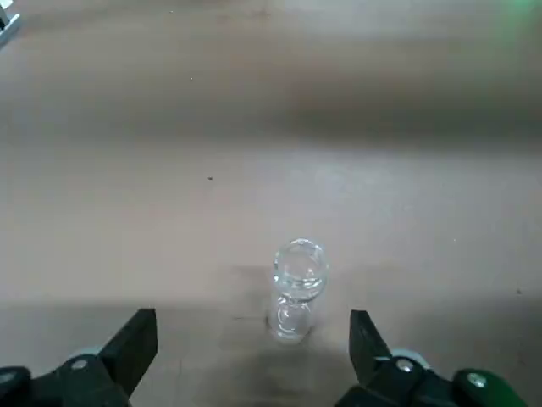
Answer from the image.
Input: Which side would I find the vial on relative to my fingers, left or right?
[A] right
[B] left
Output: A
Input: How far forward is the vial, measured from the fingertips along where the gripper points in inches?
Output: 0.5 in.
Input: how far is the vial off the gripper line vertically in the hand cam
In inches, please.
Output: 0.8 in up.
